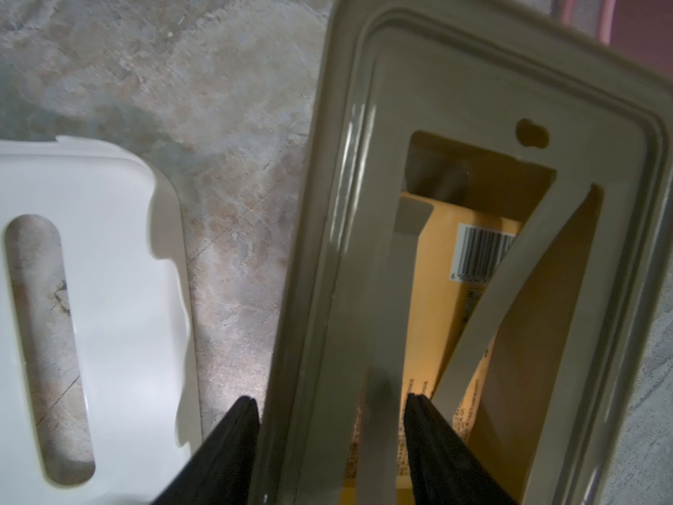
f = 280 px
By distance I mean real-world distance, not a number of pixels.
d(point (81, 242), point (360, 84)): 15 cm
range point (404, 104) to point (9, 368): 20 cm
farthest of point (404, 104) and point (9, 368): Point (9, 368)
additional distance point (206, 291) beyond point (360, 84): 9 cm
estimated depth of point (81, 242): 13 cm
camera depth of point (356, 127): 7 cm
distance camera to point (121, 266): 14 cm
